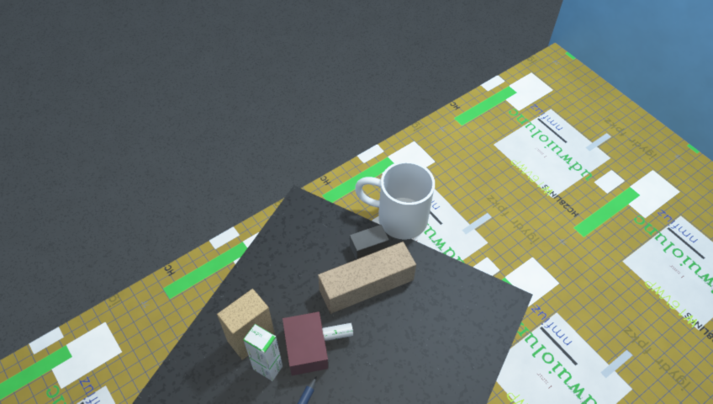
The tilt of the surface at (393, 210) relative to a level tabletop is 90 deg.
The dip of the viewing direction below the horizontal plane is 55 deg.
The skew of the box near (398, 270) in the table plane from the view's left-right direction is 24 deg.
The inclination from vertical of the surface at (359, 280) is 89 deg.
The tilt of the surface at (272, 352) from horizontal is 90 deg.
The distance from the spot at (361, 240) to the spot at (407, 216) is 3 inches.
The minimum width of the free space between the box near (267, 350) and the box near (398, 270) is 4 inches.
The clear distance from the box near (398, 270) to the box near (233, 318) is 3 inches.
